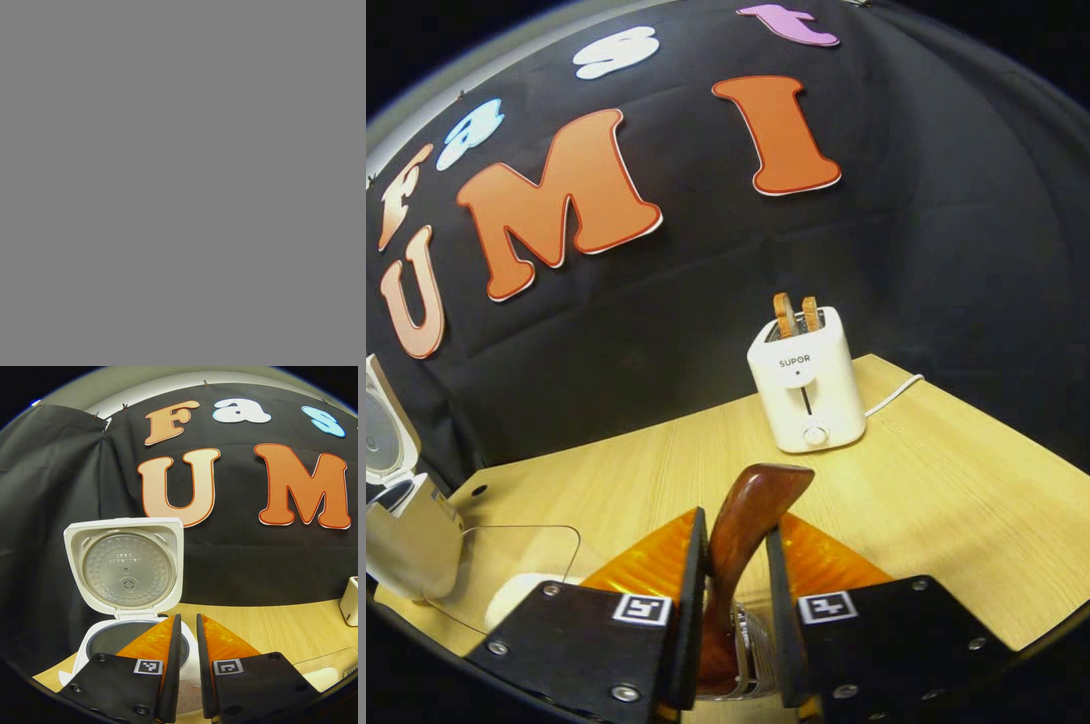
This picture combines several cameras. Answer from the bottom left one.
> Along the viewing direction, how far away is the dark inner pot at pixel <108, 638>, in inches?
10.9
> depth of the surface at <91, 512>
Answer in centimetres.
71.8
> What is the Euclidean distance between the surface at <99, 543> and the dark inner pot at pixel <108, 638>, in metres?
0.243
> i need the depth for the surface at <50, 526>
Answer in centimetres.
52.3
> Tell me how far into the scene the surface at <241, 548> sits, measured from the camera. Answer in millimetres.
502
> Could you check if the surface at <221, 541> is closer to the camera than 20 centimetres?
no
